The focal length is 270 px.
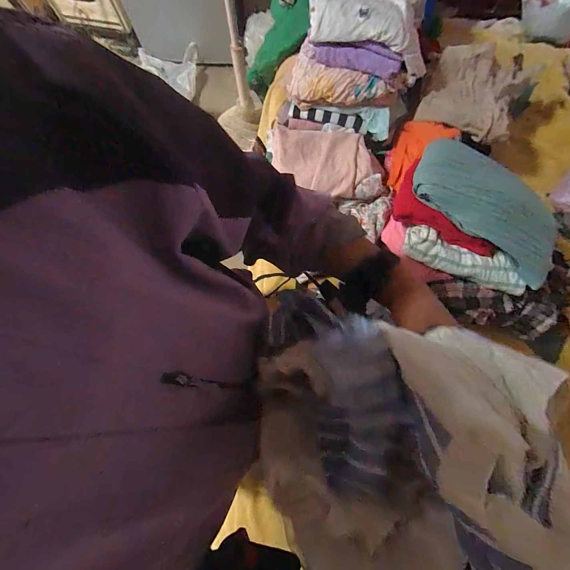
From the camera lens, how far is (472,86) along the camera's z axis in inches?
25.49

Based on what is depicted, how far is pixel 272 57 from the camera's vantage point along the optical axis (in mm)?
863

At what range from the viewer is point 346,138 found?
652 millimetres

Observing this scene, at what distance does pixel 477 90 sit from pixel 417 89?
0.15 meters

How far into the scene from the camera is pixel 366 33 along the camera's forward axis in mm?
583

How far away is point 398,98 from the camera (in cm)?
63.4

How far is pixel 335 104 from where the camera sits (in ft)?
2.13

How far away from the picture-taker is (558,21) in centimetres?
78.0

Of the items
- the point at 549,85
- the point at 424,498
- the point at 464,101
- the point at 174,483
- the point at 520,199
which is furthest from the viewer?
the point at 549,85

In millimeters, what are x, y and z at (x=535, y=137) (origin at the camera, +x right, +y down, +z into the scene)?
(685, -403, 727)

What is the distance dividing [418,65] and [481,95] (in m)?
0.18

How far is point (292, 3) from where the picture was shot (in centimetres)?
78.4

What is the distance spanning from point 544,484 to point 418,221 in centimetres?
45.8

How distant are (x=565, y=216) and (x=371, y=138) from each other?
0.50 m

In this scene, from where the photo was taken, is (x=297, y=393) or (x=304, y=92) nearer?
(x=297, y=393)

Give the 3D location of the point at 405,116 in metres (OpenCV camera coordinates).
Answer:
(0.296, -0.414, 0.654)

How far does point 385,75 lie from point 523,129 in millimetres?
447

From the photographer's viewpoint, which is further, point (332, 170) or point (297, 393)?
point (332, 170)

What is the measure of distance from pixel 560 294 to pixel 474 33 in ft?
3.15

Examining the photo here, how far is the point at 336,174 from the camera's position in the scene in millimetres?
627

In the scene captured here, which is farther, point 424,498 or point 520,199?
point 520,199

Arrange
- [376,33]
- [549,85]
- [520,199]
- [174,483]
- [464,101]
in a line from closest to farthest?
[174,483] → [520,199] → [376,33] → [464,101] → [549,85]

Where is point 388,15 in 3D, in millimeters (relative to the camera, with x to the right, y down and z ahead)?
(225, -584, 577)
